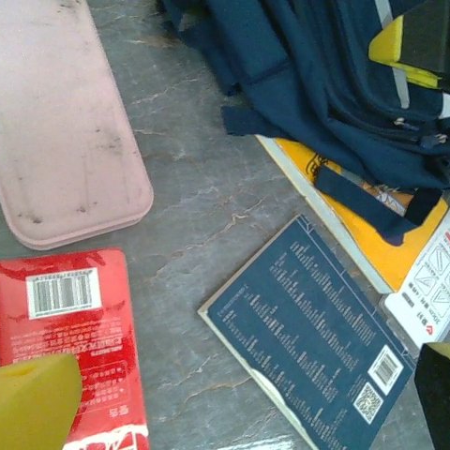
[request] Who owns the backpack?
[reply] I can't tell from the photo who owns the backpack.
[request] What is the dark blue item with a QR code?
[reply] It is a book or notebook lying with its back cover facing up.
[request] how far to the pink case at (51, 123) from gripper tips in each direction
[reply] Left: 12 cm, up: 3 cm, forward: 17 cm
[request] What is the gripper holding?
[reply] The gripper doesn't appear to be holding anything.
